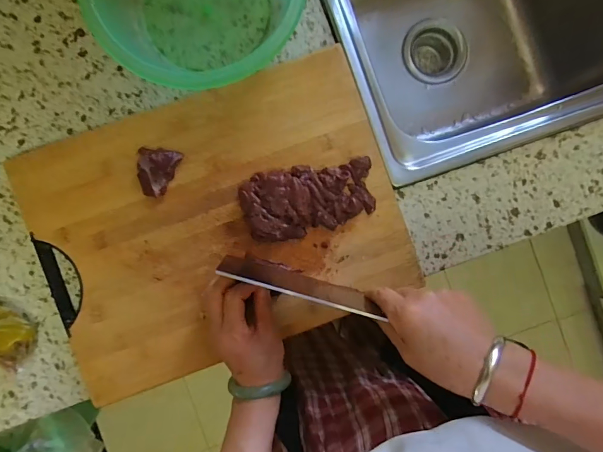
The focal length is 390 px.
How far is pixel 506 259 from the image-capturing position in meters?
1.274

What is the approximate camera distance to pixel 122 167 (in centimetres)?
43.3

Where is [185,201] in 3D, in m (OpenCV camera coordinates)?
(-0.129, -0.027, 0.441)

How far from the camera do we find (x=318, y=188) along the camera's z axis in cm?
43.2

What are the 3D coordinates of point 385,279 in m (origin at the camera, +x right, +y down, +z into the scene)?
(0.095, 0.060, 0.446)

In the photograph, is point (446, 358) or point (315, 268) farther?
point (315, 268)

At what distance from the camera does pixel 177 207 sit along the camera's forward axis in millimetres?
440

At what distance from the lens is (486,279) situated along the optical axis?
127.5cm

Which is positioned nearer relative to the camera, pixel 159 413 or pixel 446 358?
pixel 446 358

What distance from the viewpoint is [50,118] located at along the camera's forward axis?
0.459 meters

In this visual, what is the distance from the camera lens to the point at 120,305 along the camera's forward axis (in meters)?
0.440

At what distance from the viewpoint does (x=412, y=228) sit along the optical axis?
472 mm

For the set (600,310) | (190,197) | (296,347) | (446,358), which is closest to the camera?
(446,358)

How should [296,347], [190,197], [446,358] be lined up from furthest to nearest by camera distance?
[296,347]
[190,197]
[446,358]

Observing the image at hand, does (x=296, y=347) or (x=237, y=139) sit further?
(x=296, y=347)

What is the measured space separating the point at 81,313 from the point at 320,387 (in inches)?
11.94

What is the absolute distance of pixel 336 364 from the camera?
0.597 m

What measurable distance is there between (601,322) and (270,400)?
1.267m

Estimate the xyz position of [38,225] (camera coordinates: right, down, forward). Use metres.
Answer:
(-0.289, -0.001, 0.434)

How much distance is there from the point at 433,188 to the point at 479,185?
5.6 centimetres

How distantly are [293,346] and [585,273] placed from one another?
1067mm

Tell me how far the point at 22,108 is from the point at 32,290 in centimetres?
21.1

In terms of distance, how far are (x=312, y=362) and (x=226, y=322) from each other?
267 mm
